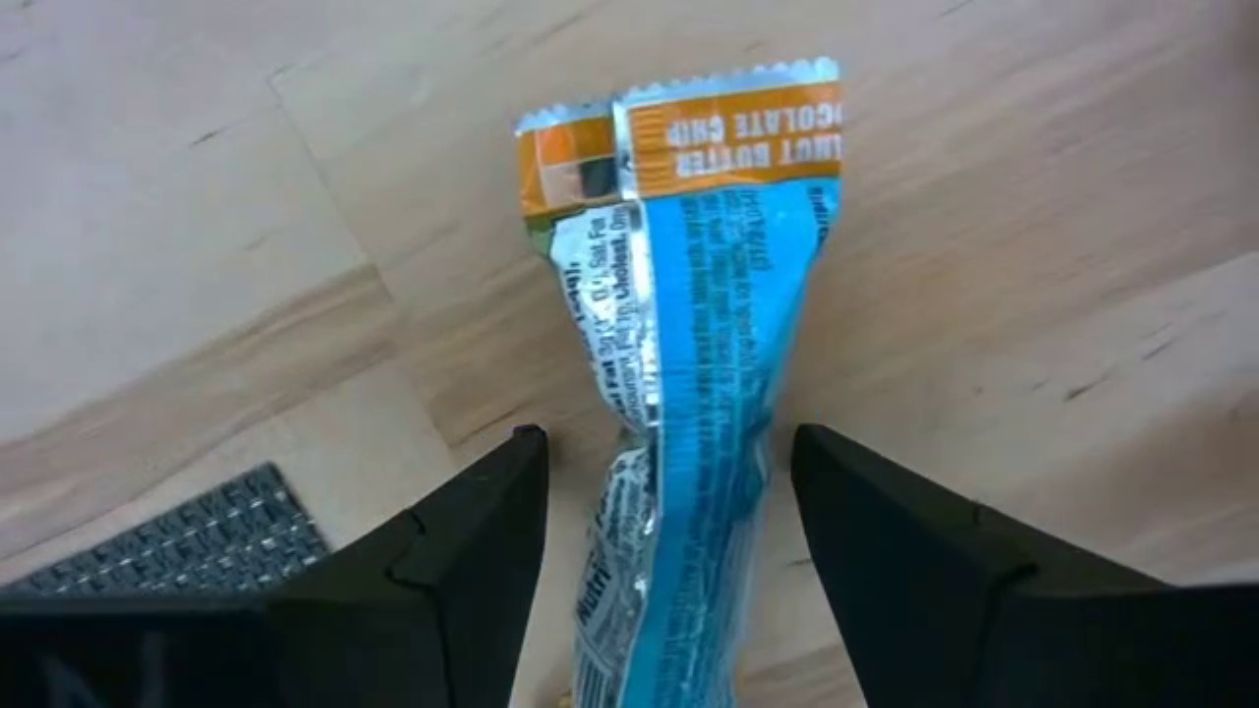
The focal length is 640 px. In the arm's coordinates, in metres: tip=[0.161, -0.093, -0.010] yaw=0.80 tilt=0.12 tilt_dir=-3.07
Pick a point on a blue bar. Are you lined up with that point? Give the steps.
Blue bar: at (689, 413)
Spot straight below the gripper: (688, 461)
Error right in the picture ≈ 0.000 m
Error up in the picture ≈ 0.019 m
Picture right, in the arm's axes = (cos(yaw), sin(yaw)) = (cos(0.80), sin(0.80)) = (0.697, 0.717)
Picture up, in the arm's axes = (-sin(yaw), cos(yaw)) = (-0.717, 0.697)
Move = error right · picture right + error up · picture up = 0.000 · (0.697, 0.717) + 0.019 · (-0.717, 0.697) = (-0.014, 0.013) m
New position = tip + move = (0.161, -0.093) + (-0.014, 0.013) = (0.147, -0.080) m
Length of the move = √((-0.014)² + 0.013²) = 0.019 m
Lined up (within 0.02 m)? 0.019 < 0.02, so yes
